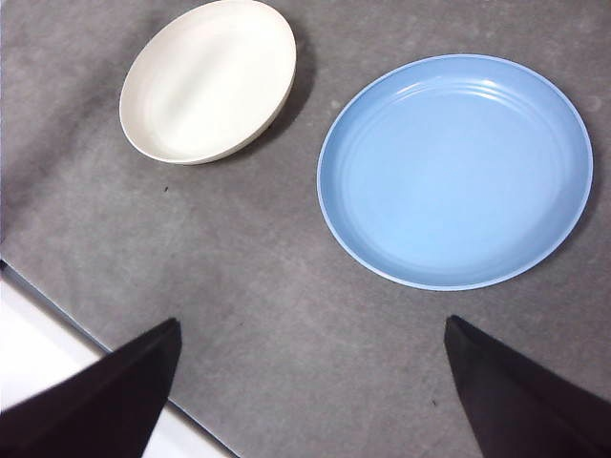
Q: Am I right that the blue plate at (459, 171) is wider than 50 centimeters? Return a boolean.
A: False
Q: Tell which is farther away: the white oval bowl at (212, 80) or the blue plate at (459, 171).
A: The white oval bowl.
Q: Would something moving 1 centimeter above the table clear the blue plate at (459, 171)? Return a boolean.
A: False
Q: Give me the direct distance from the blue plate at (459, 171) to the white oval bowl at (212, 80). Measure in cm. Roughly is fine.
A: 28 centimeters.
